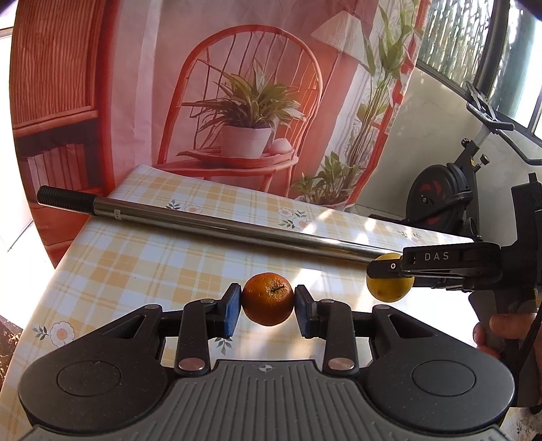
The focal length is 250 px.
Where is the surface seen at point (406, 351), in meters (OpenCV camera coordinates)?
(0.041, 0.036, 0.060)

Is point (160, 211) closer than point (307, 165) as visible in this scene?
Yes

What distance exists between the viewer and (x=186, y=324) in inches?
3.25

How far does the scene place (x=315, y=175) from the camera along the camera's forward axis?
0.86 m

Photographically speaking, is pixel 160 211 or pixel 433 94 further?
pixel 433 94

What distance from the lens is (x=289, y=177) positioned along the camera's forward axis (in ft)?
2.57

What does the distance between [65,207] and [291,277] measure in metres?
0.35

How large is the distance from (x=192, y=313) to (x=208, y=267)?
8.40 inches

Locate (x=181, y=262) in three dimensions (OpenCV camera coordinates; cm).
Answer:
(-10.2, 3.9, 29.5)

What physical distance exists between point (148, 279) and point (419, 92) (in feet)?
5.17

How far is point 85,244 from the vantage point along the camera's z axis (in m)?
0.27

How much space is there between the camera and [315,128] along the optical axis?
27.75 inches

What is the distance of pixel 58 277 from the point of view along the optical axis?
22.0cm

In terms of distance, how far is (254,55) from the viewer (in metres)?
0.45

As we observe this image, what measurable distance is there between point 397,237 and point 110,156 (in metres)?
0.60

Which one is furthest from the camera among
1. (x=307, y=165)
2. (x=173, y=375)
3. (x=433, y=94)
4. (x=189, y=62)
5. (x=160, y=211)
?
(x=433, y=94)

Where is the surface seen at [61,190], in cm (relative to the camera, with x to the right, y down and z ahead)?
(-31.4, -6.1, 29.3)

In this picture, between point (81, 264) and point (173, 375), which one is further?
point (81, 264)

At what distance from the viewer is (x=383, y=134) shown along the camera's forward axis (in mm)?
930

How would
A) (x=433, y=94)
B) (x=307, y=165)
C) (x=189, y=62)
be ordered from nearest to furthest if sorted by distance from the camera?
(x=189, y=62) → (x=307, y=165) → (x=433, y=94)

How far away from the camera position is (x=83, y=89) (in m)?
0.30

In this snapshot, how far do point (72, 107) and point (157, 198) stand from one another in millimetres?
240

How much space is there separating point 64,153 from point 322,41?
0.63m
